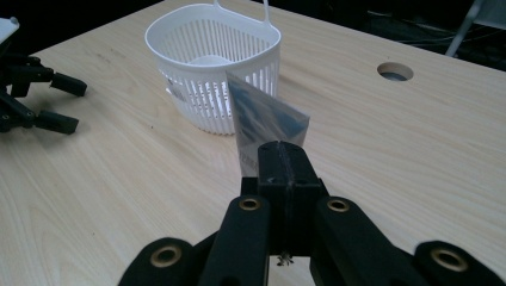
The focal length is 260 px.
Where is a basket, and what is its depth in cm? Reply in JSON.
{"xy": [205, 42], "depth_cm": 36.6}
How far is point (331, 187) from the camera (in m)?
0.262
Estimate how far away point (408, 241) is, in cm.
22.3
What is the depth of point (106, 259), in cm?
23.1
